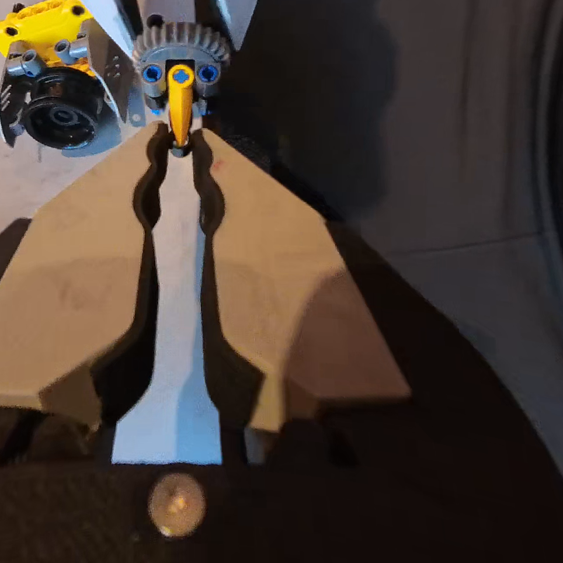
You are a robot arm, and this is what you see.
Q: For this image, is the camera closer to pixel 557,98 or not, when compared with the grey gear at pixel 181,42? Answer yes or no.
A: No.
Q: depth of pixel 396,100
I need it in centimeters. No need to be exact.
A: Approximately 26 centimeters.
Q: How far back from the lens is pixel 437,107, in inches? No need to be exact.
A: Approximately 10 inches.
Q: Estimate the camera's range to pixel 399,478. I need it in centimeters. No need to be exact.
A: Approximately 7 centimeters.
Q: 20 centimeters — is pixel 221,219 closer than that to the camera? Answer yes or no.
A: Yes.
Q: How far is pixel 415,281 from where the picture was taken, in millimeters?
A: Approximately 271 millimeters.
